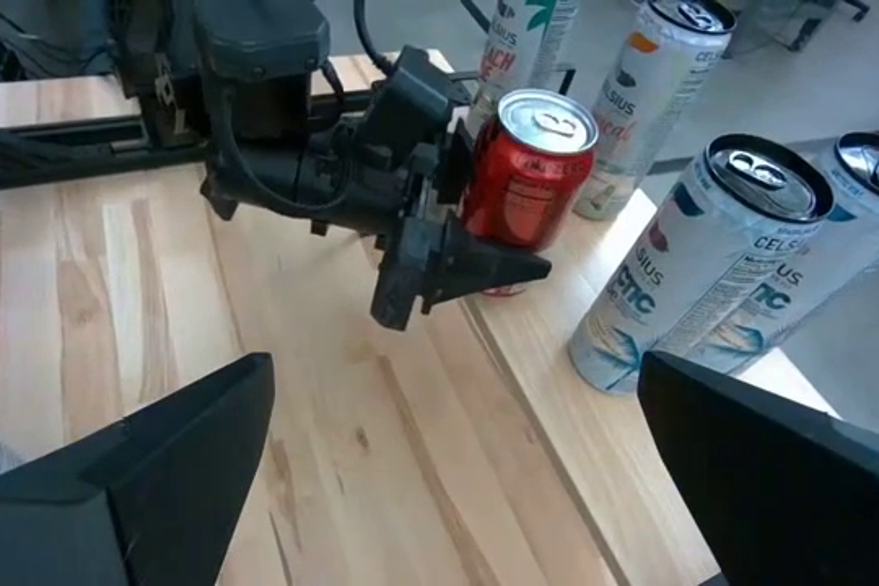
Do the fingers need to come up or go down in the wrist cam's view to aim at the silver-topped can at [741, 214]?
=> Up.
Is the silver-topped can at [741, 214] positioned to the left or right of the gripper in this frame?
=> Right.
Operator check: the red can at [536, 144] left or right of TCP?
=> Right.
